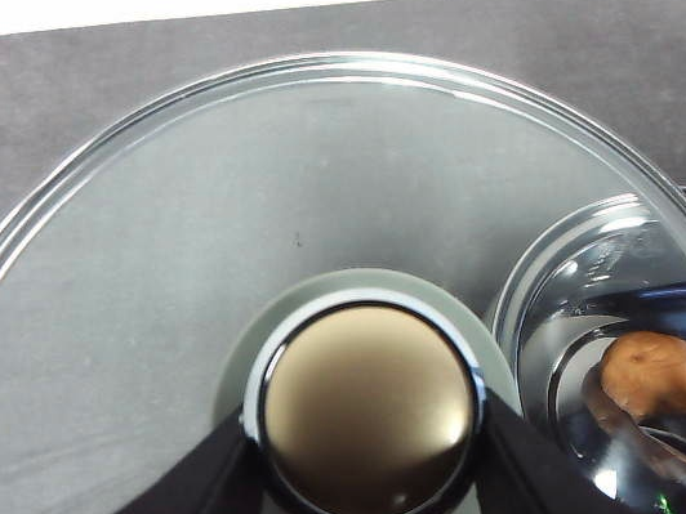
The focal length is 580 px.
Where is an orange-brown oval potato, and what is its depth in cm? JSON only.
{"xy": [654, 372], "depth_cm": 38.3}
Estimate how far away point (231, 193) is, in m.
0.54
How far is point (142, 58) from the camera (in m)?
0.62
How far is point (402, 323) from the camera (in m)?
0.11
